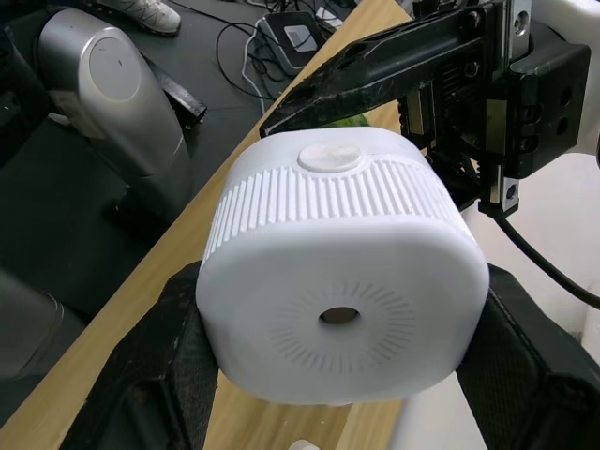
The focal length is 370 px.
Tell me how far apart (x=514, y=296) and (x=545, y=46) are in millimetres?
91

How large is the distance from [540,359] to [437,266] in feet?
0.07

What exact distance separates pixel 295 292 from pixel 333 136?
0.126 ft

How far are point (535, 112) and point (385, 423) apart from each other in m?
0.36

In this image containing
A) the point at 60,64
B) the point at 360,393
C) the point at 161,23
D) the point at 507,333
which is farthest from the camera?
the point at 161,23

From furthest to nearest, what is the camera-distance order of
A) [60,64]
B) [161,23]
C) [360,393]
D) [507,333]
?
[161,23] > [60,64] > [360,393] > [507,333]

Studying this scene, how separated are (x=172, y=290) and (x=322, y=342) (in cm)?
3.4

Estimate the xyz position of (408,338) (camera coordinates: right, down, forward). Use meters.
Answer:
(0.023, 0.025, 0.078)

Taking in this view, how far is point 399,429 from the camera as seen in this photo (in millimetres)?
382

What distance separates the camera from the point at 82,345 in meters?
0.31

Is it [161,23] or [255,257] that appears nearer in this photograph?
[255,257]

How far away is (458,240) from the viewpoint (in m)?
0.07

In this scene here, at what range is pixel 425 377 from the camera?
0.09 metres

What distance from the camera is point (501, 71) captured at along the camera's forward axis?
0.373ft

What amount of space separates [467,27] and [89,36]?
33.3 centimetres

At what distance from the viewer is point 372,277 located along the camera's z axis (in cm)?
6.9

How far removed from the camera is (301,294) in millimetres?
71

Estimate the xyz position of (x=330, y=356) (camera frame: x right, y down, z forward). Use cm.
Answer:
(0.7, 3.0, 8.3)

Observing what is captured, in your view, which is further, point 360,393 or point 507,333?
point 360,393

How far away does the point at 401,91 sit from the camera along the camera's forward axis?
10.6 centimetres

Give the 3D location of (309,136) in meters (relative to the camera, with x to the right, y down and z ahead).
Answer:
(0.002, -0.021, 0.088)

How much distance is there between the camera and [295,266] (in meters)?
0.07

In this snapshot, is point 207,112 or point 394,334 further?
point 207,112
